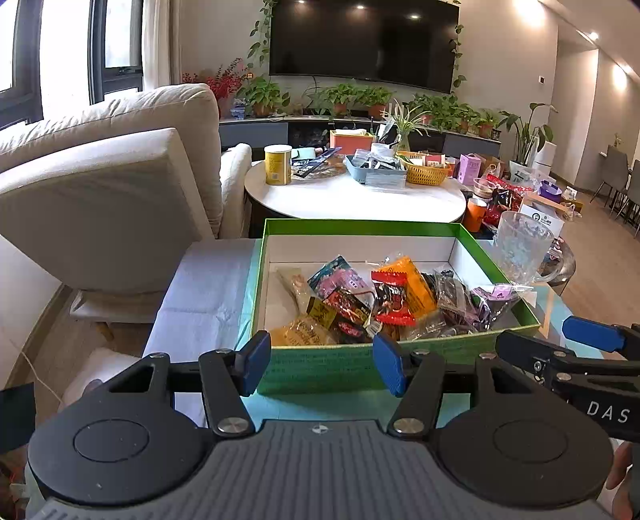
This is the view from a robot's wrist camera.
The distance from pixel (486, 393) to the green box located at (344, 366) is 17 cm.
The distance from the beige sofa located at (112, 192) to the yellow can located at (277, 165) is 56 cm.
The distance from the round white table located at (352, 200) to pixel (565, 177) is 418 cm.
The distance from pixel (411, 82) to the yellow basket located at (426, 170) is 178 cm.
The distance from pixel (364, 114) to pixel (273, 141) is 78 cm.
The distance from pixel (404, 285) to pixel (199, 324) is 23 cm.
